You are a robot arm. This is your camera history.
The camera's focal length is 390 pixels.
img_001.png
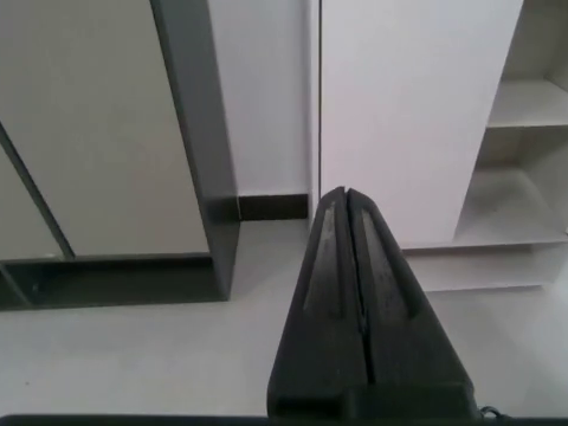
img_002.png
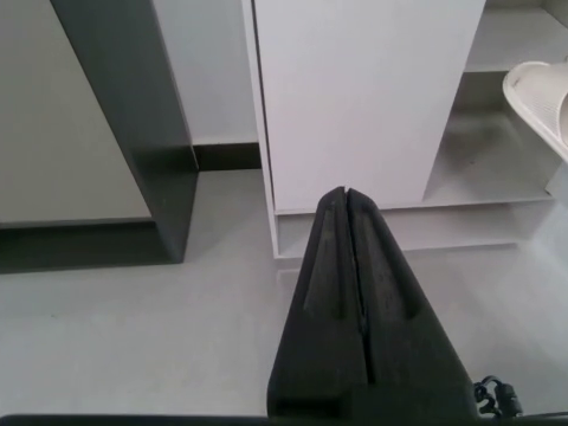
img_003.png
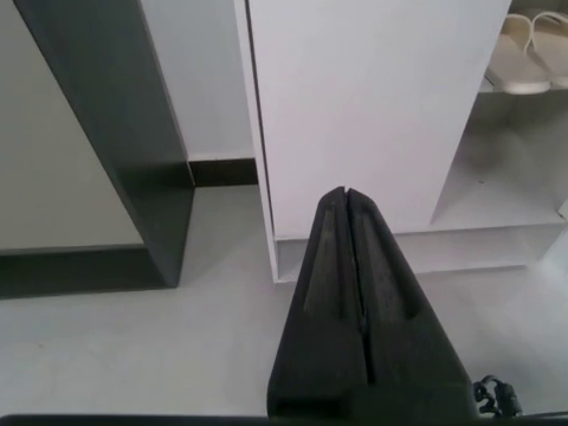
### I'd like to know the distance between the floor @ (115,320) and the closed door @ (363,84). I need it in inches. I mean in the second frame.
About 21.0 inches

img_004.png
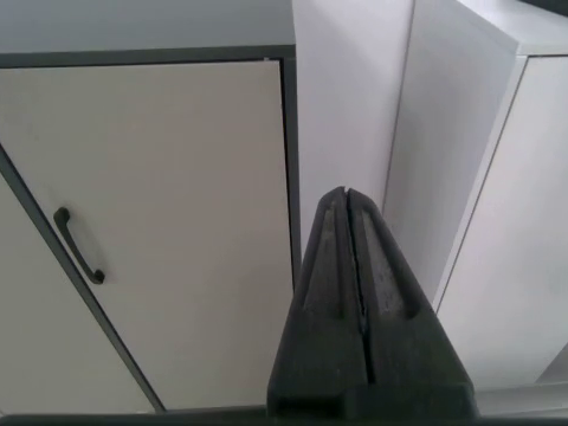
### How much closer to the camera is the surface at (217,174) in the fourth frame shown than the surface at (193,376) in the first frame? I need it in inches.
10.1 inches

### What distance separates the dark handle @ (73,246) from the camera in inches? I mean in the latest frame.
About 16.9 inches

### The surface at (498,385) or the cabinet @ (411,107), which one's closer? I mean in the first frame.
The cabinet @ (411,107)

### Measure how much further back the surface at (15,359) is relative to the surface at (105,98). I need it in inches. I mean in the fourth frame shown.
About 8.9 inches

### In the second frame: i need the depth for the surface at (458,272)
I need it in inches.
About 26.2 inches

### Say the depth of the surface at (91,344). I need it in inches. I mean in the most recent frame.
About 21.7 inches

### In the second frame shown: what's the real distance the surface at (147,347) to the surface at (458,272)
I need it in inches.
About 21.2 inches

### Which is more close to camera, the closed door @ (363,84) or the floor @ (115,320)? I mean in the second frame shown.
The closed door

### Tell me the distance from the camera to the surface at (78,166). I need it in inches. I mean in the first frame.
About 22.6 inches

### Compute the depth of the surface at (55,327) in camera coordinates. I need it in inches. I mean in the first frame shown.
About 29.0 inches

